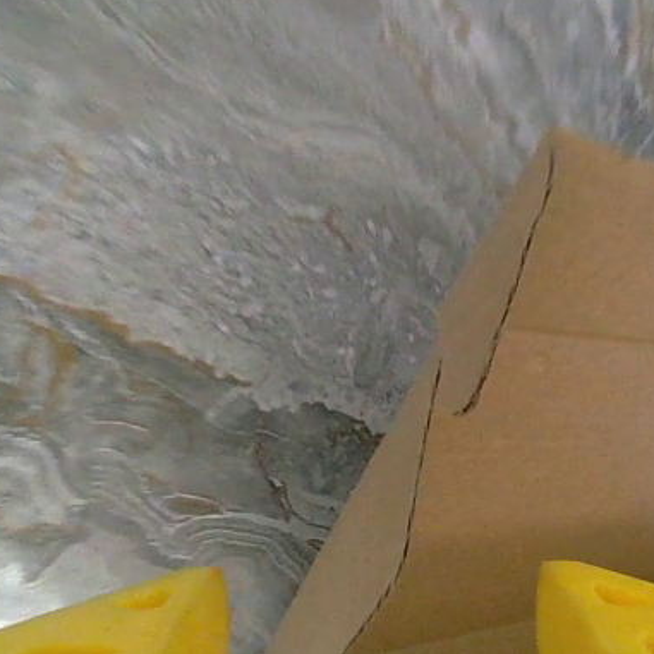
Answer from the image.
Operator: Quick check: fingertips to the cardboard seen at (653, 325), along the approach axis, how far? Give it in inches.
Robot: Approximately 2.6 in.
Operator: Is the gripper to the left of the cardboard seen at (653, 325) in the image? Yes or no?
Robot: Yes.
